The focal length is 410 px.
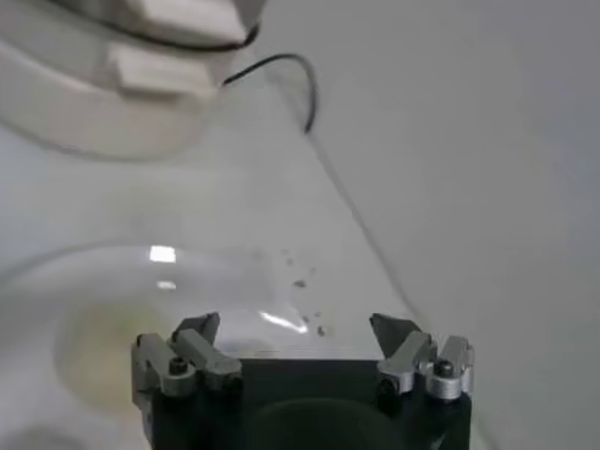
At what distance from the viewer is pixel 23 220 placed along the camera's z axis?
12.85 inches

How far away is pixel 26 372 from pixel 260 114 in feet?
1.527

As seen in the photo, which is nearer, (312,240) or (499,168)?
(499,168)

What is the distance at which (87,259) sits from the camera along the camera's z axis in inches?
12.27

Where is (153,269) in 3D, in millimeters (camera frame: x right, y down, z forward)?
(-127, 38, 342)

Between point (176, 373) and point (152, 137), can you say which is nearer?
point (176, 373)

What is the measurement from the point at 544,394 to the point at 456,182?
0.751ft

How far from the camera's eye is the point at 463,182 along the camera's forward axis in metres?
0.460

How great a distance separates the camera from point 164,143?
42.4cm

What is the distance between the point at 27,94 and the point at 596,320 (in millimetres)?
535

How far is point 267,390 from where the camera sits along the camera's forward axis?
0.473 ft

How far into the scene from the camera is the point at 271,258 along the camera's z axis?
444 millimetres

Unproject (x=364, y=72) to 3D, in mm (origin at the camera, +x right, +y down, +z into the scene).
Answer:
(88, -208, 562)

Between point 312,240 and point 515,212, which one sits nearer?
point 515,212

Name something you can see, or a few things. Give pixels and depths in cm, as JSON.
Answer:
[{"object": "plate", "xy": [31, 281], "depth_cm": 27.8}]

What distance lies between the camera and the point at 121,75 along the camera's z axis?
0.981 feet

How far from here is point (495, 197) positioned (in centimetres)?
43.4

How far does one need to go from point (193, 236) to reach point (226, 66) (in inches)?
6.69
